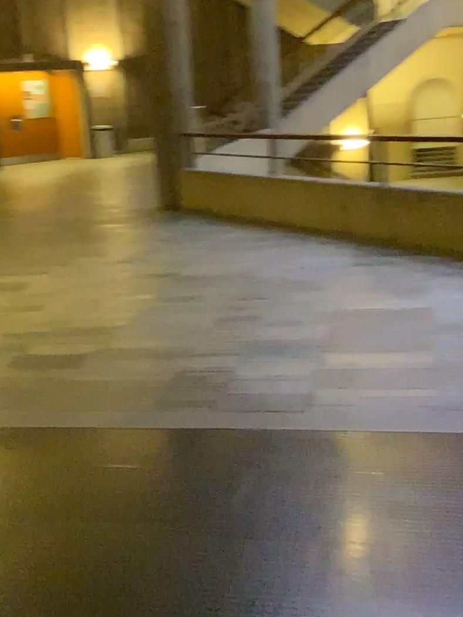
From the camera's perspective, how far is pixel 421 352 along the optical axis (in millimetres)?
5007

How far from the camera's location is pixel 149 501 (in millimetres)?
3323

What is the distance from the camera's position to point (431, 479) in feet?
11.1

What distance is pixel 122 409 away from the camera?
4.47 m

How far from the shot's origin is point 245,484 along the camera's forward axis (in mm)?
3454

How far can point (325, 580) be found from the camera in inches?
104

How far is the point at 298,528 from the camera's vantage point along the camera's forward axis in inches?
119

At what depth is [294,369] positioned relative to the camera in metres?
4.89
